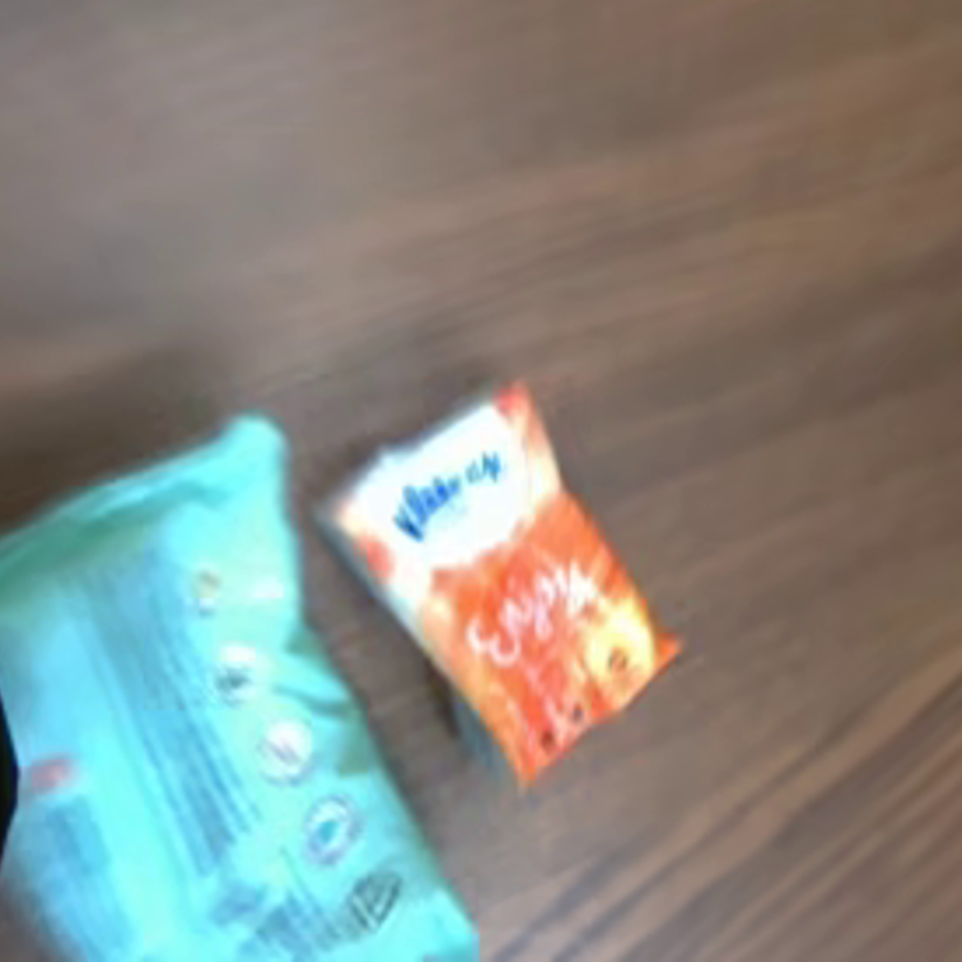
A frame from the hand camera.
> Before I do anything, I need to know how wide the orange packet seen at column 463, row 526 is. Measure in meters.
0.043 m
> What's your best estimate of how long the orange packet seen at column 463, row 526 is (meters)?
0.073 m
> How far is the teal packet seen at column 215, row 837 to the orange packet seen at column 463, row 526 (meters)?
0.074 m
